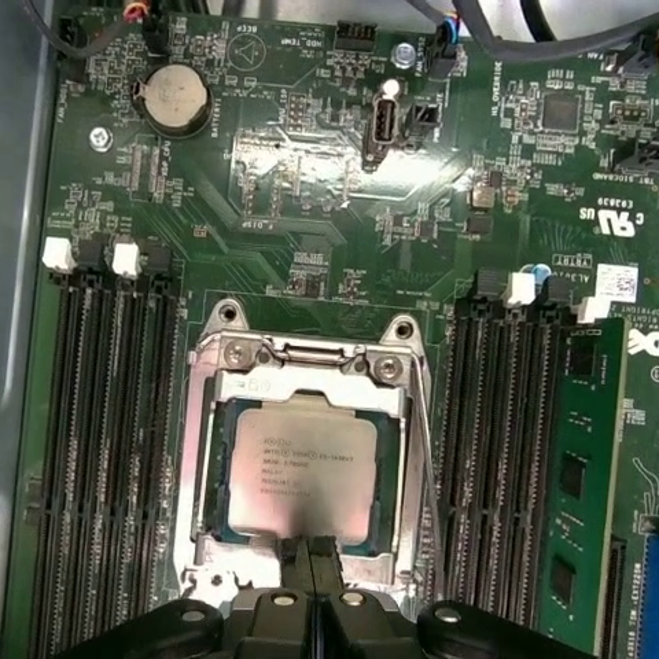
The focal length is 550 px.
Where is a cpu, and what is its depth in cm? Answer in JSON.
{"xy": [298, 475], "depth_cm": 16.4}
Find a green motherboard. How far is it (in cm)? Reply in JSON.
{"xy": [293, 206], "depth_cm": 17.4}
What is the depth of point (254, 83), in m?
0.175
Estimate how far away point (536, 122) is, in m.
0.173
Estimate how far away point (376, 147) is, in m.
0.165
